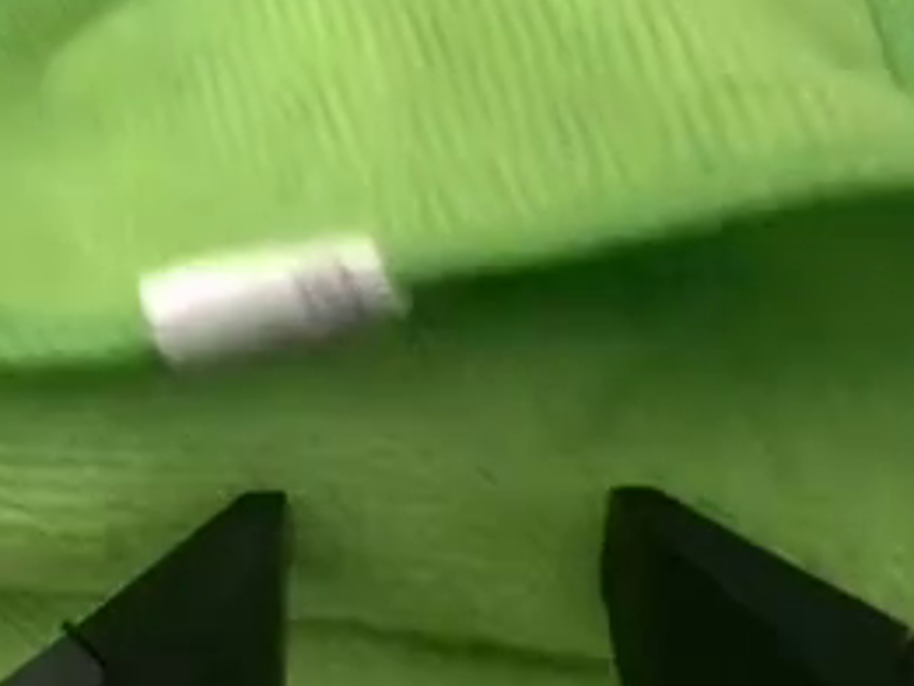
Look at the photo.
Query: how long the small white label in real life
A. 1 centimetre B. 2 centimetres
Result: B
